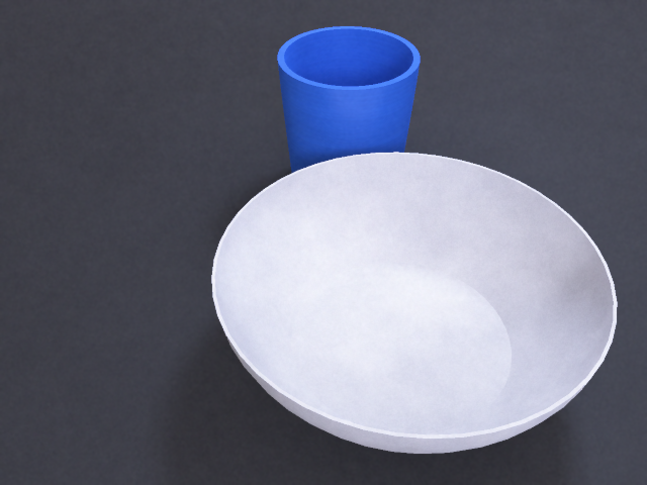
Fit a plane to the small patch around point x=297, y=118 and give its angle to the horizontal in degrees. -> 86°
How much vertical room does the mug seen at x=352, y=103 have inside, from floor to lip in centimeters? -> 9.2 centimeters
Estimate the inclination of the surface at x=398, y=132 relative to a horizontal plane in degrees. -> 86°
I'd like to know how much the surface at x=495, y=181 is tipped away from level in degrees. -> 82°
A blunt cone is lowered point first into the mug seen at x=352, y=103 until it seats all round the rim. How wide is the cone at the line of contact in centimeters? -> 8.1 centimeters
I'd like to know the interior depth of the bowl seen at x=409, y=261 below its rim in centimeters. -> 5.6 centimeters
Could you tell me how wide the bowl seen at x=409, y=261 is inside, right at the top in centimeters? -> 18.5 centimeters
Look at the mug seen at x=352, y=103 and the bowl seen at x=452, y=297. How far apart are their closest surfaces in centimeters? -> 1.9 centimeters
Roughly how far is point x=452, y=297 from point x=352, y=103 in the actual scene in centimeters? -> 12.7 centimeters
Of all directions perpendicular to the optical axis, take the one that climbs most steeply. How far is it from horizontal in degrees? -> 48°
